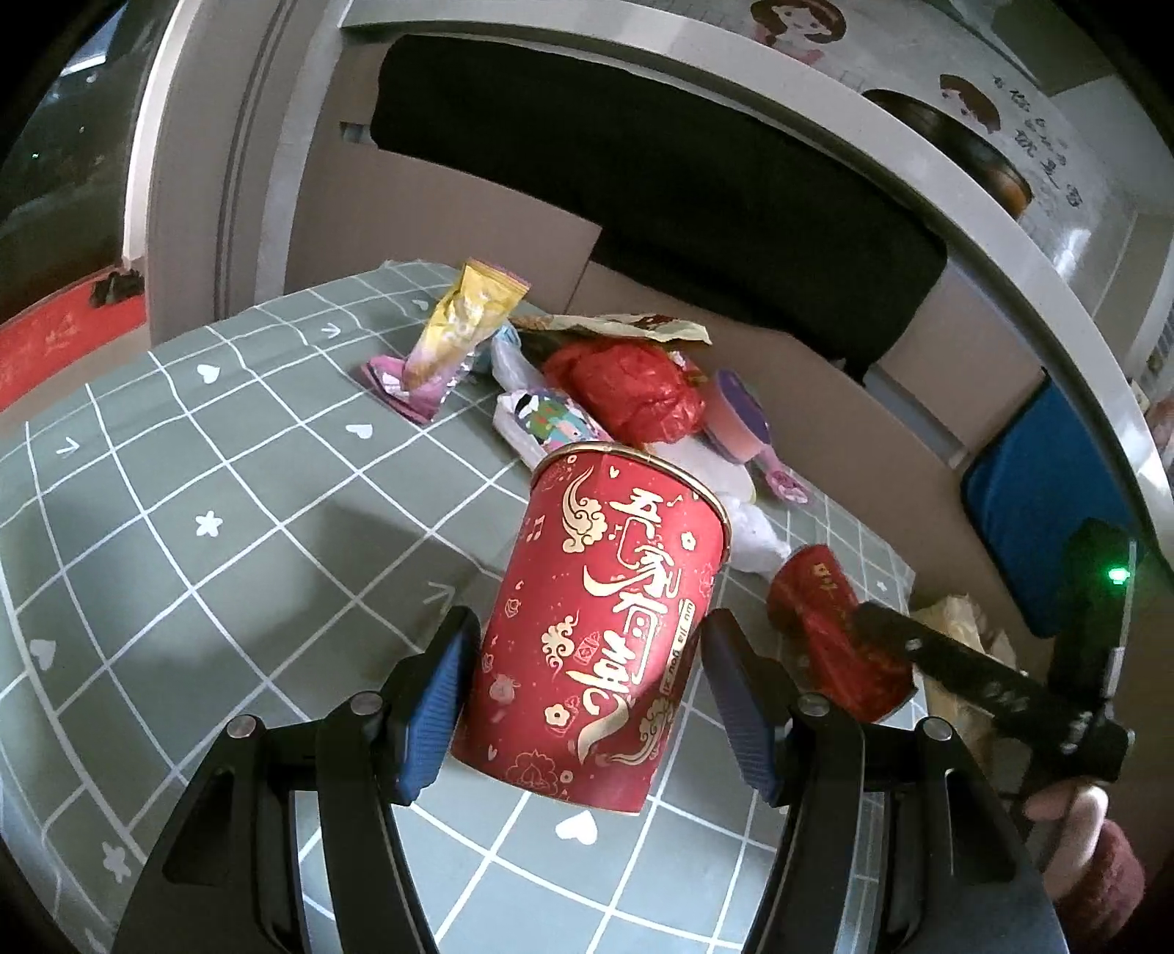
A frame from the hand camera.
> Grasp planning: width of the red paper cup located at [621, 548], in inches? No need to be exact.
2 inches
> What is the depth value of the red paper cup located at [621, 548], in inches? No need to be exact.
4 inches
